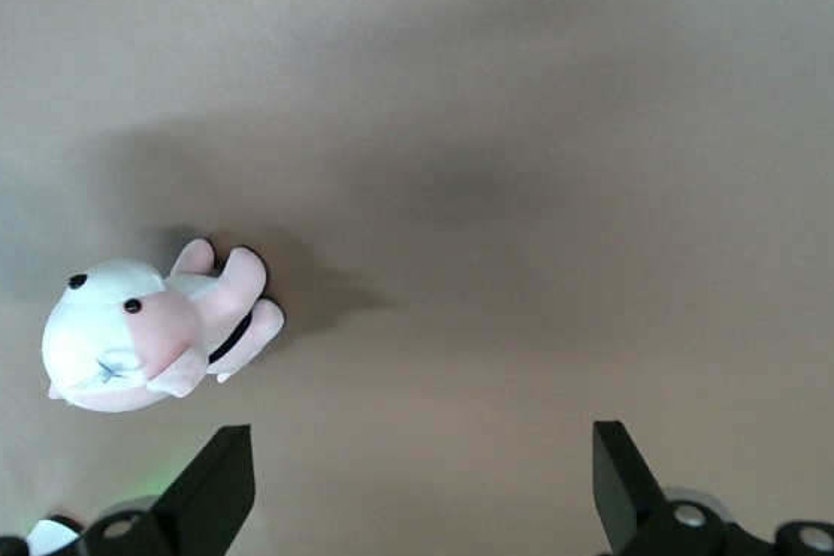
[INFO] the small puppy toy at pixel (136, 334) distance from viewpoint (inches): 16.1
